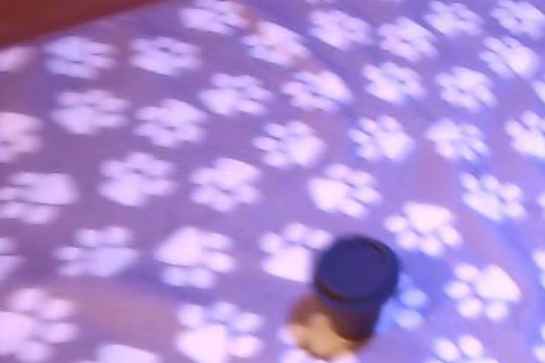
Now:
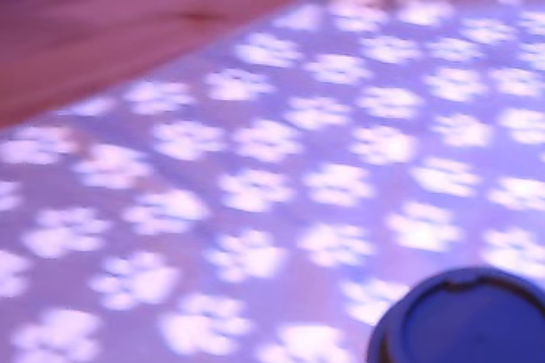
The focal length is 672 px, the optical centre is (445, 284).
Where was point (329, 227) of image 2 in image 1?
[454, 125]
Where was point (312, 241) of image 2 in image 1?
[438, 134]
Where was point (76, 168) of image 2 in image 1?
[245, 40]
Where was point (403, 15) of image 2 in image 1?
out of view
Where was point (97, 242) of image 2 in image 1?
[261, 108]
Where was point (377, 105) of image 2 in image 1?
[508, 18]
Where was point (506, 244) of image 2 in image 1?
out of view
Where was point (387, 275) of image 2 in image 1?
[501, 174]
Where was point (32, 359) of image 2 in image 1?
[206, 194]
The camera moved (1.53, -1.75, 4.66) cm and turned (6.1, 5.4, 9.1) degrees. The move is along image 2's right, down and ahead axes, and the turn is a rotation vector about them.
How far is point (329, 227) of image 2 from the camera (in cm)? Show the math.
In image 1: (454, 125)
Lens distortion: small
Corrected for the turn = (454, 125) rotated by (-6.1, -5.4, -9.1) degrees = (372, 204)
Shift in x = 372 - 329 = 43 px
Pixels from centre = 372 - 445 = -73 px
Depth = (focal length * move right - pixels from centre * move ahead) / shift = (672 * 1.53 - (-73) * 4.66) / 43 = (1028.16 - (-340.18)) / 43 = 1368.34 / 43 = 31.8 cm
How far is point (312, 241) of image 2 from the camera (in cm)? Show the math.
In image 1: (438, 134)
Lens distortion: small
Corrected for the turn = (438, 134) rotated by (-6.1, -5.4, -9.1) degrees = (357, 215)
Shift in x = 357 - 312 = 45 px
Pixels from centre = 357 - 445 = -88 px
Depth = (focal length * move right - pixels from centre * move ahead) / shift = (672 * 1.53 - (-88) * 4.66) / 45 = (1028.16 - (-410.08)) / 45 = 1438.24 / 45 = 32.0 cm
